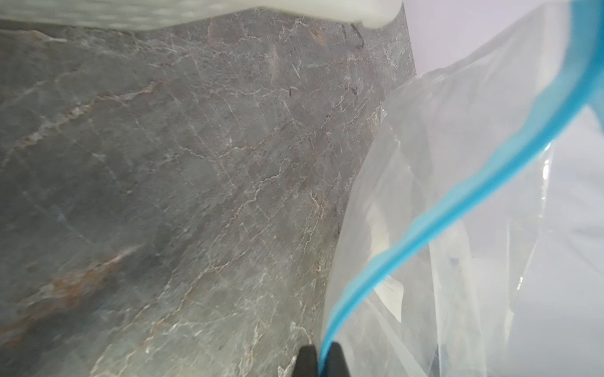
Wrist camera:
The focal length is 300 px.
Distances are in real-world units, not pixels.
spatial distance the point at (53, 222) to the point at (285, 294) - 126 millimeters
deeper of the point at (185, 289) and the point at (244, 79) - The point at (244, 79)
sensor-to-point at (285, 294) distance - 192 millimeters
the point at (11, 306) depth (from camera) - 97 millimeters
